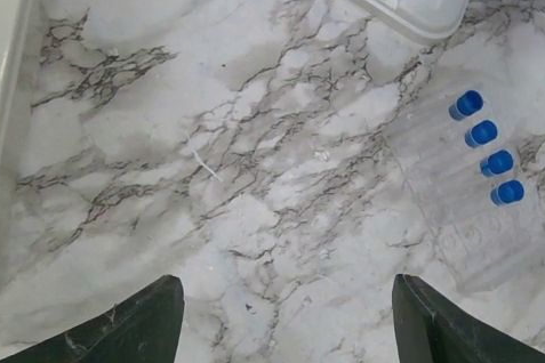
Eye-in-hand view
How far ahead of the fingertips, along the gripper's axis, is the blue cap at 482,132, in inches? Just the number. 5.6
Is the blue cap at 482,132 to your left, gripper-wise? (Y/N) N
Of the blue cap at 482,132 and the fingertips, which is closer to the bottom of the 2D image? the fingertips
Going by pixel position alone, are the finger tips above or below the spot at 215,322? above
